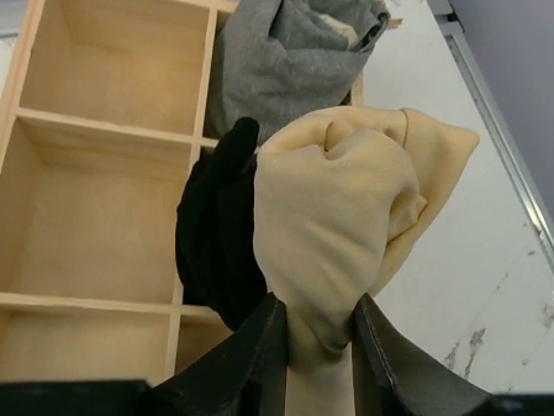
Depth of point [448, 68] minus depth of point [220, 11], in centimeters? From the viewpoint, point [448, 68] is farther than point [220, 11] by approximately 9.6cm.
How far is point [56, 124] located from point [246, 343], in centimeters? The straight-line distance between point [56, 124] and point [246, 343] is 15.5cm.
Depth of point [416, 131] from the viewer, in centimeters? Looking through the camera, point [416, 131] is about 12.0cm away.
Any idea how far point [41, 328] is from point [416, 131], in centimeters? Measured in 3D, the distance from point [41, 328] to point [416, 131] is 19.2cm.
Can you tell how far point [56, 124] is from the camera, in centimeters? The distance between the camera and point [56, 124] comes out to 21.2cm.
